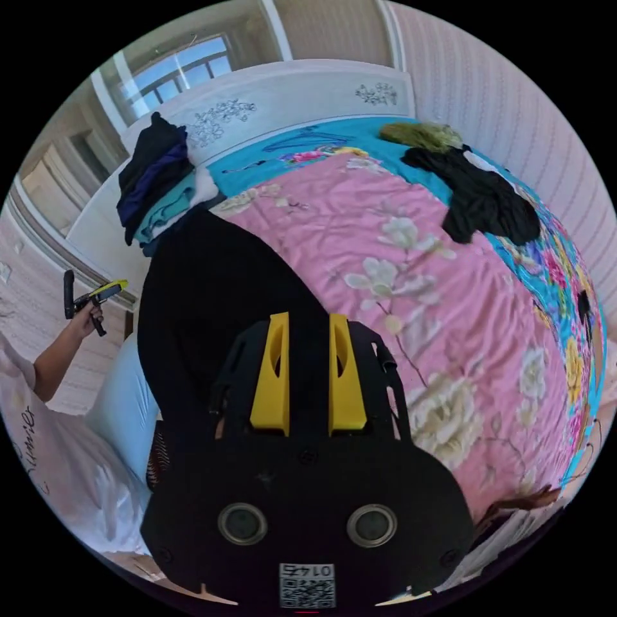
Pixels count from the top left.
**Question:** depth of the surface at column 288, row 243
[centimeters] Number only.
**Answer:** 37.9

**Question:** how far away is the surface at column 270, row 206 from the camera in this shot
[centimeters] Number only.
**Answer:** 45.7

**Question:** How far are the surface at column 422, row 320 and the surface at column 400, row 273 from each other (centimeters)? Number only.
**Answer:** 9.9

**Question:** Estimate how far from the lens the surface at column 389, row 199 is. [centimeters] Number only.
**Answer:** 38.7

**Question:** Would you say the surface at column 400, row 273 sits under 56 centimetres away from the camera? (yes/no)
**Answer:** Yes

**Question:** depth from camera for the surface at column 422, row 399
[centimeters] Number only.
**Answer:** 23.7

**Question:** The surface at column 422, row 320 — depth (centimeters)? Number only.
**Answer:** 28.2

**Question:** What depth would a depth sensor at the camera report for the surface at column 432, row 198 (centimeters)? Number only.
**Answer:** 38.0

